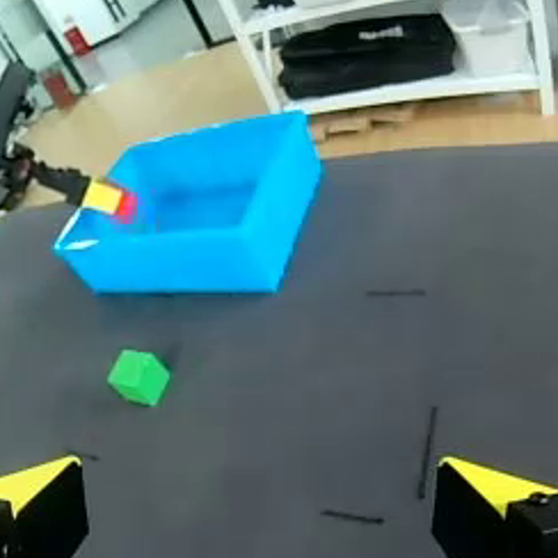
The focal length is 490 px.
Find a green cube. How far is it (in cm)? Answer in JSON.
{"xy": [142, 378], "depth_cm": 34.9}
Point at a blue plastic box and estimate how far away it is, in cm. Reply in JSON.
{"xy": [222, 190], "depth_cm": 52.0}
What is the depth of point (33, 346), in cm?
47.5
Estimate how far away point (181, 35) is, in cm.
344.6
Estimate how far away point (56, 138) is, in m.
3.419
